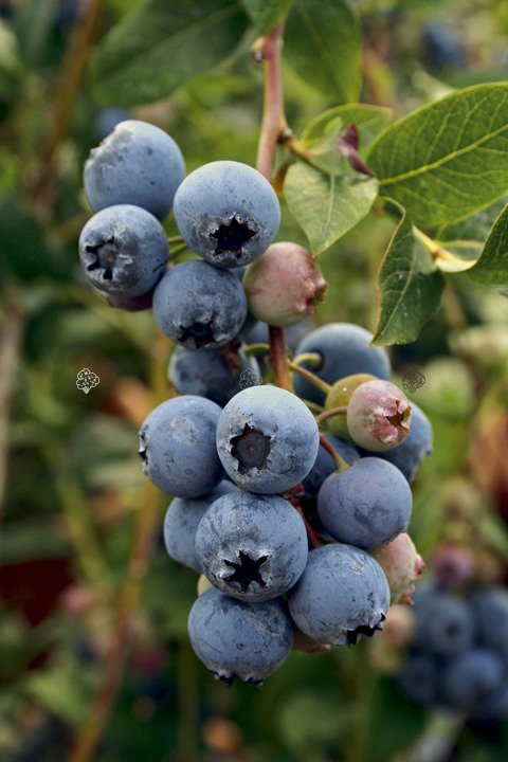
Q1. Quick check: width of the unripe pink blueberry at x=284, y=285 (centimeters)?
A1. About 1.2 centimetres.

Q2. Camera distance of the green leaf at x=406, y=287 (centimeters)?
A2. About 20.3 centimetres.

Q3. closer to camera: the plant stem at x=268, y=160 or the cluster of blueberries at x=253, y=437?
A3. The cluster of blueberries.

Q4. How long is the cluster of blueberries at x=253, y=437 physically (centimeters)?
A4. About 7.8 centimetres.

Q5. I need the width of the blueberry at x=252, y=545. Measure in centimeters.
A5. About 1.5 centimetres.

